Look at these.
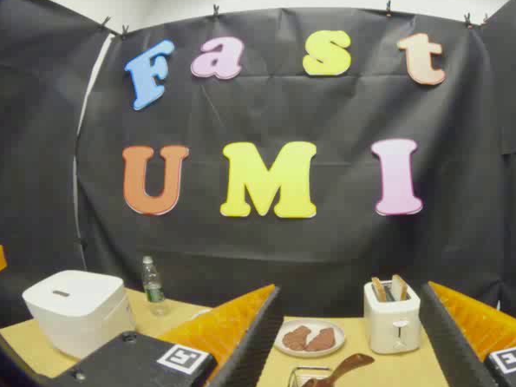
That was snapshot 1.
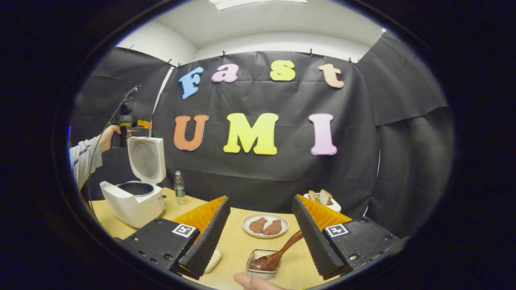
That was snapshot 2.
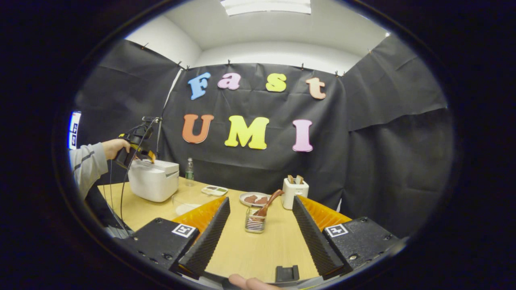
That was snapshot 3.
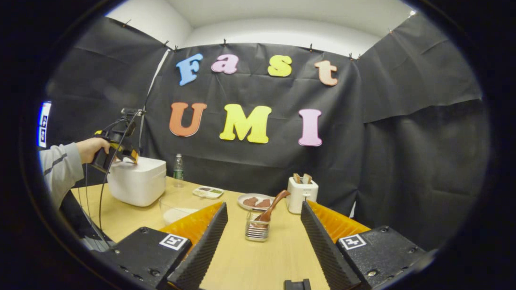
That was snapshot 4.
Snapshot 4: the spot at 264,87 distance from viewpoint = 107.9 cm.
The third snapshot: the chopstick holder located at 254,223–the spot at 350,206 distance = 81.4 cm.
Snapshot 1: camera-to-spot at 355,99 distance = 93.6 cm.
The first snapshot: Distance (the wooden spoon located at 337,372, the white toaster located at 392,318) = 25.2 cm.
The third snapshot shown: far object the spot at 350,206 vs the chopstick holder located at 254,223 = The spot at 350,206.
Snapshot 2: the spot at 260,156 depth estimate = 78.7 cm.
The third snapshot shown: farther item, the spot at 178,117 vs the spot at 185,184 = The spot at 178,117.
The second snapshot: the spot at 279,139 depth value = 78.2 cm.
